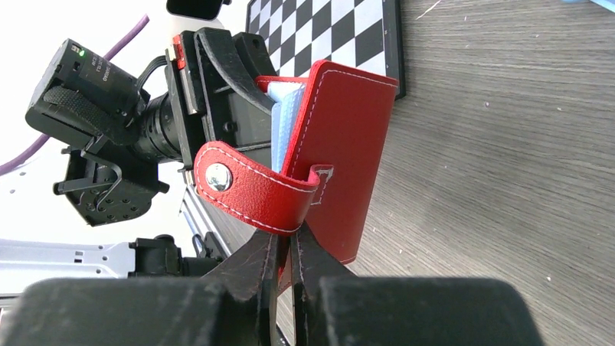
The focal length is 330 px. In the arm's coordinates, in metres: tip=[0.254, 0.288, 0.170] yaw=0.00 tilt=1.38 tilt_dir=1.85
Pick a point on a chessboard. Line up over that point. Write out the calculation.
Chessboard: at (341, 31)
Spot straight below the gripper: (467, 253)
Error right in the image ≈ -0.076 m
Error up in the image ≈ 0.246 m
Image right, in the arm's axes = (cos(yaw), sin(yaw)) = (cos(0.00), sin(0.00)) = (1.000, 0.000)
Image up, in the arm's axes = (-sin(yaw), cos(yaw)) = (0.000, 1.000)
Move = error right × image right + error up × image up = -0.076 × (1.000, 0.000) + 0.246 × (0.000, 1.000) = (-0.076, 0.246) m
Target = tip + move = (0.254, 0.288) + (-0.076, 0.246) = (0.178, 0.534) m
Distance to move = √((-0.076)² + 0.246²) = 0.257 m
Lined up before the move (within 0.02 m)? 0.257 ≥ 0.02, so no
